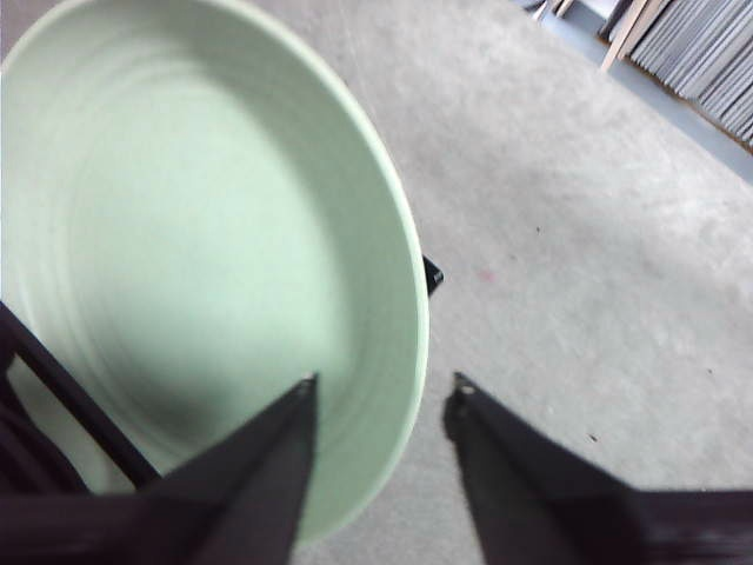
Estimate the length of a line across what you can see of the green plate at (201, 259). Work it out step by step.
Actual size ≈ 18.1 cm
Edges: (27, 32), (405, 445)
Apparent size = √((405 - 27)² + (445 - 32)²) = 560 px
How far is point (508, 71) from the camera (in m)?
0.619
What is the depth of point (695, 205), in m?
0.598
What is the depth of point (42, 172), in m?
0.211
